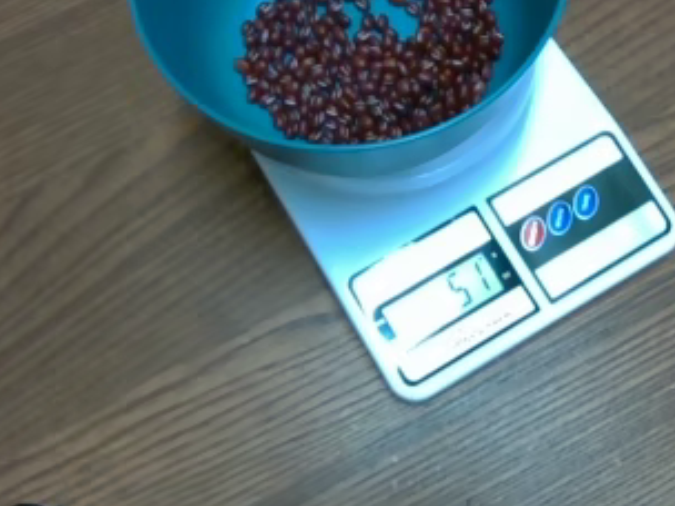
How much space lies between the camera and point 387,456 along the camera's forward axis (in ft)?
1.04

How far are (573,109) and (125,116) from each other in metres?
0.23

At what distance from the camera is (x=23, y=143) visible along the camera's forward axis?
1.284 feet

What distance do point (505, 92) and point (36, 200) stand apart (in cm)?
24.5

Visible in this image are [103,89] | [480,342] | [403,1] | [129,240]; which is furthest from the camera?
[103,89]

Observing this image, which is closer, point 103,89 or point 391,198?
point 391,198

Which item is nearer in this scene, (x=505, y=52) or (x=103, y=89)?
(x=505, y=52)

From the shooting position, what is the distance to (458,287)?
0.32 metres

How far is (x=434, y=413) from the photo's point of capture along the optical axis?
0.32 metres

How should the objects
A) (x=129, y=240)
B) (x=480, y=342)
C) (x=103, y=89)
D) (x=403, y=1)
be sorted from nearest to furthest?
1. (x=480, y=342)
2. (x=403, y=1)
3. (x=129, y=240)
4. (x=103, y=89)

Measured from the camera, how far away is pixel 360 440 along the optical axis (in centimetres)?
31.9

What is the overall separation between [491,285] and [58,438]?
0.685 ft

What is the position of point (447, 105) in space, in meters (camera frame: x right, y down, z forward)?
(0.049, -0.065, 0.318)

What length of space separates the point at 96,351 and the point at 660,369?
0.858 feet

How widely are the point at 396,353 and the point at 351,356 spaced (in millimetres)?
27

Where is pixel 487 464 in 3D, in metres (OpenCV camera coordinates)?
(0.066, 0.094, 0.309)

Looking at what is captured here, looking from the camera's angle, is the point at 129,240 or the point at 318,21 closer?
the point at 318,21

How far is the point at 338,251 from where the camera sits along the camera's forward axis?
1.074 feet

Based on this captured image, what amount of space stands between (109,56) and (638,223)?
0.932 ft

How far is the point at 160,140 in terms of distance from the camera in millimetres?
381

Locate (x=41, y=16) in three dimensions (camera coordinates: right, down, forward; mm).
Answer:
(-159, -128, 416)

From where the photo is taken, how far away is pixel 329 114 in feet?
1.06

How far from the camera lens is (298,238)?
0.35 meters
